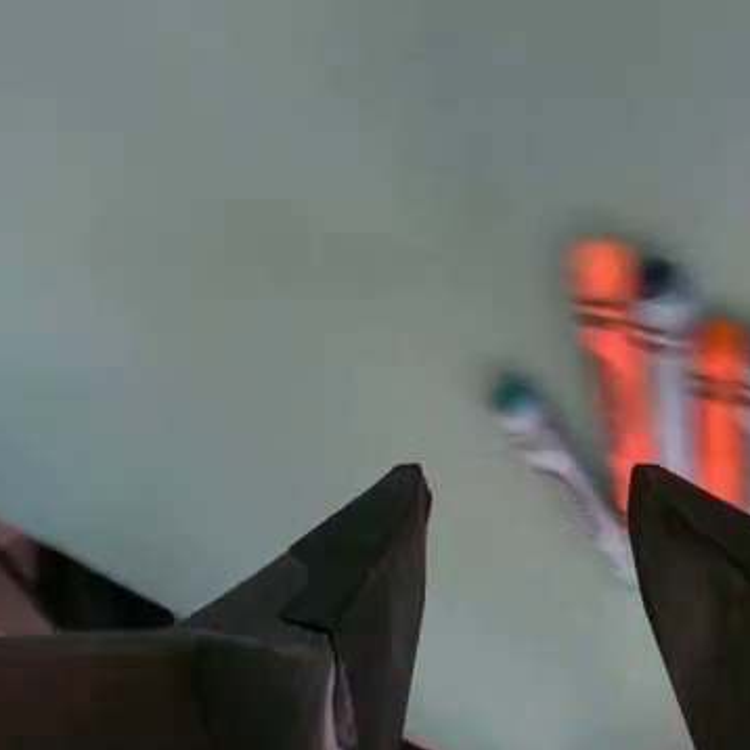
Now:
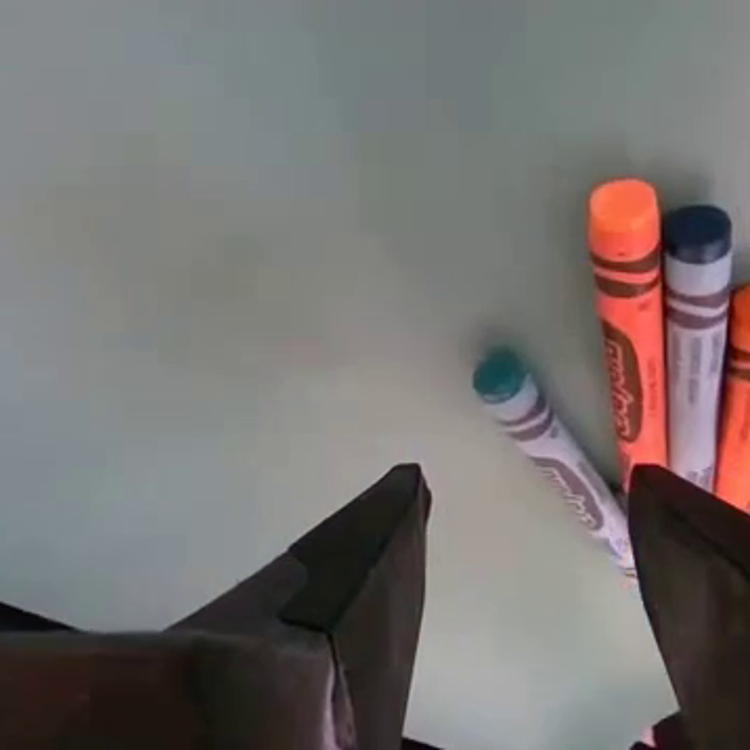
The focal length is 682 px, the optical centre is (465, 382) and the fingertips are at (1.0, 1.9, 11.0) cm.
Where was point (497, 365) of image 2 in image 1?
[505, 385]
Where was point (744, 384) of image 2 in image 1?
[711, 406]
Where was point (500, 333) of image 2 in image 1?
[508, 361]
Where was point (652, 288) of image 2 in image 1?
[631, 323]
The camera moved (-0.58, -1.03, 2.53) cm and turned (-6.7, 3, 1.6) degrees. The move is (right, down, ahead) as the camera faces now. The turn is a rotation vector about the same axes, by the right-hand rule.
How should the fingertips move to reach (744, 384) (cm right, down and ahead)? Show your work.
Same point in image 1: (711, 406)
Lens distortion: small
Corrected for the turn = (711, 406) rotated by (6.7, -3, -1.6) degrees = (672, 320)
Parallax in x = 672 - 744 = -72 px
Pixels from centre = 672 - 465 = 207 px
Depth = (focal length * move right - pixels from centre * move ahead) / parallax = (682 * (-0.58) - 207 * 2.53) / (-72) = (-395.56 - 523.71) / (-72) = -919.27 / (-72) = 12.8 cm
Right of the camera = (x - centre x) * depth / focal length = (744 - 465) * 12.8 / 682 = 5.2 cm
Down from the camera = (y - centre y) * depth / focal length = (384 - 382) * 12.8 / 682 = 0.0 cm
From the fingertips = (right, down, depth) - fingertips = (5.2, 0.0, 12.8) - (1.0, 1.9, 11.0) = (4.2, -1.9, 1.8) cm
Would the fingertips close on that exact spot? no
